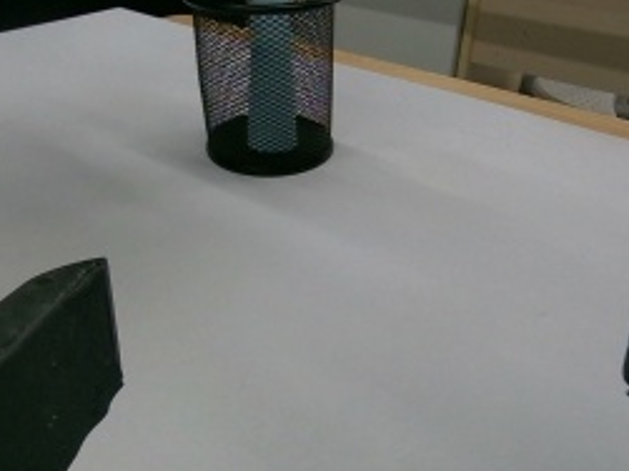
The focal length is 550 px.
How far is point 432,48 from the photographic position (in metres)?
1.52

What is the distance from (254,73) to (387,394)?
187mm

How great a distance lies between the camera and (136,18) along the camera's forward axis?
0.63 meters

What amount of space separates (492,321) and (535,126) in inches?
8.85

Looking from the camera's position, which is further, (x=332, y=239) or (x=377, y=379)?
(x=332, y=239)

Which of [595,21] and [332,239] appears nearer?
[332,239]

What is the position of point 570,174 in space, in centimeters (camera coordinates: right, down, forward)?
(16.1, -3.9, 34.0)

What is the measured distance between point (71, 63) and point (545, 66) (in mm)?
1247

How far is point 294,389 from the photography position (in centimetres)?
19.9

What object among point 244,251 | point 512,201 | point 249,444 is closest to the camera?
point 249,444

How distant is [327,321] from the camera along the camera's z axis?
0.751ft

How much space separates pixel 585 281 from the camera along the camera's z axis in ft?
0.83

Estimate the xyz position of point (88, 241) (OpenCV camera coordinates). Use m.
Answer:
(-0.112, 0.003, 0.273)

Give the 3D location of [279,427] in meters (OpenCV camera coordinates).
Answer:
(-0.012, 0.066, 0.186)

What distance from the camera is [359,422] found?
188 mm

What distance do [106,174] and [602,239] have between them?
11.11 inches

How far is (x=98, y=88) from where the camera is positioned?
0.45 metres

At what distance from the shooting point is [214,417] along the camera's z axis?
0.19 metres

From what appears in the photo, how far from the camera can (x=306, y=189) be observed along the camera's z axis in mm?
319

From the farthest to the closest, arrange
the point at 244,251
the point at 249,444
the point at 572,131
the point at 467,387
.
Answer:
the point at 572,131 → the point at 244,251 → the point at 467,387 → the point at 249,444

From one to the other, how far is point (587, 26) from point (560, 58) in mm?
99

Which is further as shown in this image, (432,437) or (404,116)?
(404,116)
